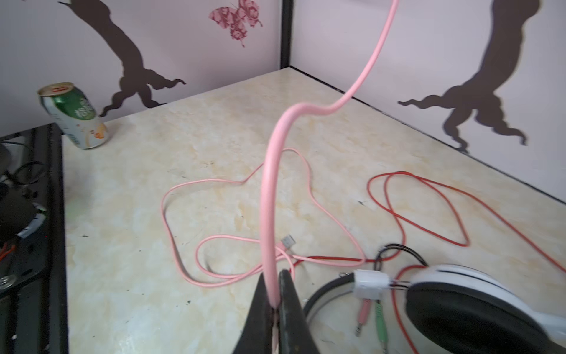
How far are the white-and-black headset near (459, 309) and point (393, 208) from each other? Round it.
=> 18 centimetres
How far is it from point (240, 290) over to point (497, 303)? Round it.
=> 25 centimetres
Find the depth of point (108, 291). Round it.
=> 25 centimetres
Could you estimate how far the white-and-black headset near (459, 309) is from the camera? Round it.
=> 17 centimetres
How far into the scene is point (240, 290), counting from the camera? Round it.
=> 25 centimetres
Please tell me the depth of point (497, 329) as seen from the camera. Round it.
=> 16 centimetres
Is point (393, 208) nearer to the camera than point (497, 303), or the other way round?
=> Point (497, 303)
